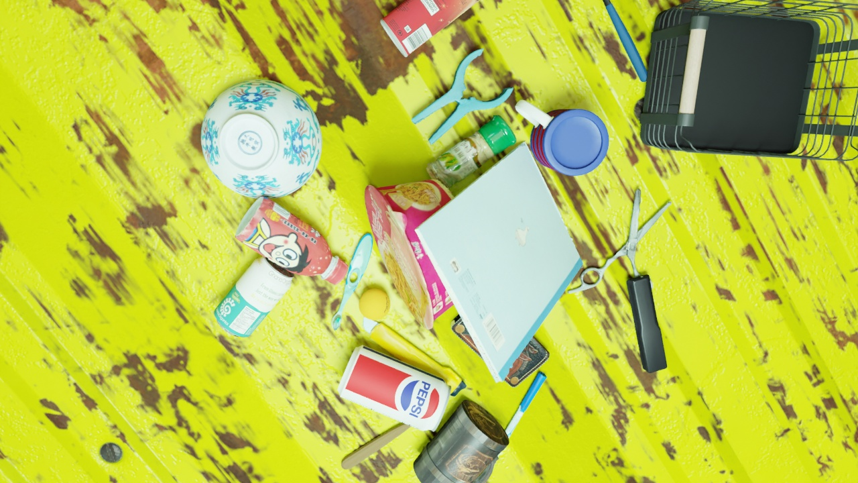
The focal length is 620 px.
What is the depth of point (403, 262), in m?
0.672
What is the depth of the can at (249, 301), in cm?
76.4
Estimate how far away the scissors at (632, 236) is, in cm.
79.3
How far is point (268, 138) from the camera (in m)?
0.678
